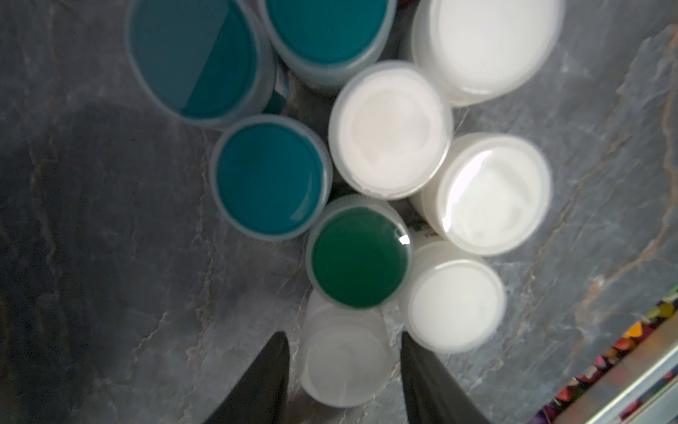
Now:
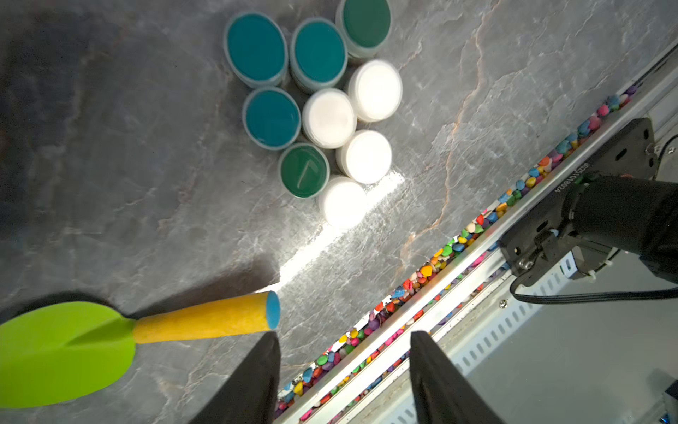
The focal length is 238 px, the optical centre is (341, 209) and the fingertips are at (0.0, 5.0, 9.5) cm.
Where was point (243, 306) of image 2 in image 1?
out of view
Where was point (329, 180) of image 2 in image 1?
[415, 255]
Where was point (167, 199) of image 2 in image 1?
[186, 321]
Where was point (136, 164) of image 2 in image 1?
[135, 288]
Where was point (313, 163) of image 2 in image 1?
[375, 242]
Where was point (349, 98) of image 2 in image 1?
[419, 68]
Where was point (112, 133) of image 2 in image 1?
[96, 258]
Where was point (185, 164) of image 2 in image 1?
[191, 272]
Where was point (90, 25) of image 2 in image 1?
[20, 127]
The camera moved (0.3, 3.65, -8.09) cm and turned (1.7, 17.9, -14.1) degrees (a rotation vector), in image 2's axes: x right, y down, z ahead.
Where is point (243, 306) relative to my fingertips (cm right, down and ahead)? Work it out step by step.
Match in image 1: out of view, so can't triangulate
Depth by eye ≈ 16.3 cm
Right of the camera ≈ -6.7 cm
Down from the camera ≈ 6.3 cm
From the fingertips = (right, down, depth) - fingertips = (-6.7, 6.3, 16.3) - (0.0, 5.0, 9.5) = (-6.7, 1.3, 6.8) cm
Between the fingers? no
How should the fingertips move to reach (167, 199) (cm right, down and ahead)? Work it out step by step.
Match in image 1: (186, 321)
Lens distortion: small
Without the rotation = (186, 321) rotated by (-1.7, -17.9, 14.1) degrees = (6, 304)
Disparity in x = 6 - 167 = -161 px
Pixels from centre = 6 - 341 = -335 px
Depth = (focal length * move right - pixels from centre * move ahead) / disparity = (238 * 0.3 - (-335) * (-8.09)) / (-161) = (71.4 - 2710.15) / (-161) = -2638.75 / (-161) = 16.4 cm
Right of the camera = (x - centre x) * depth / focal length = (167 - 341) * 16.4 / 238 = -12.0 cm
Down from the camera = (y - centre y) * depth / focal length = (199 - 209) * 16.4 / 238 = -0.7 cm
From the fingertips = (right, down, depth) - fingertips = (-12.0, -0.7, 16.4) - (0.0, 5.0, 9.5) = (-12.0, -5.7, 6.9) cm
Between the fingers? no
